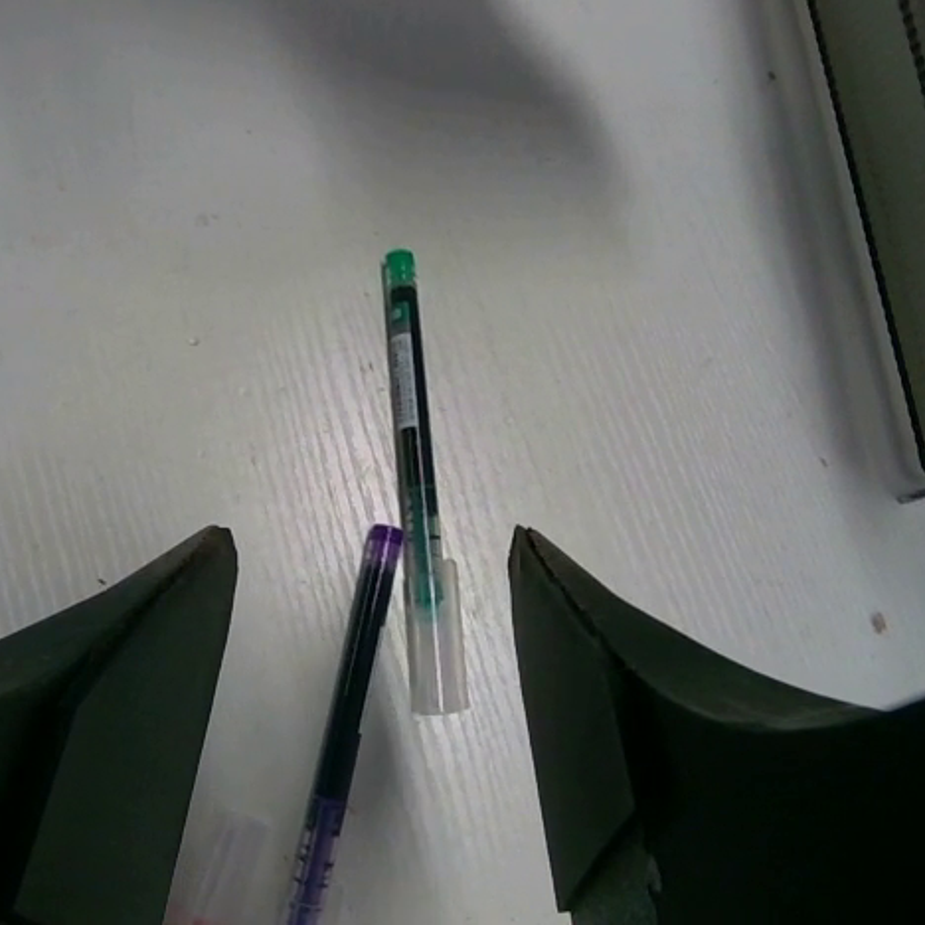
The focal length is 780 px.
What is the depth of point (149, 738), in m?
0.10
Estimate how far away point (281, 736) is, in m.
0.21
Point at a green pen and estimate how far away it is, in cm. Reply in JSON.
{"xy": [435, 633], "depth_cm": 22.6}
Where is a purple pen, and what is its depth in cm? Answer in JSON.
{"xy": [378, 564], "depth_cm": 22.6}
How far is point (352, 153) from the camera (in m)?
0.26
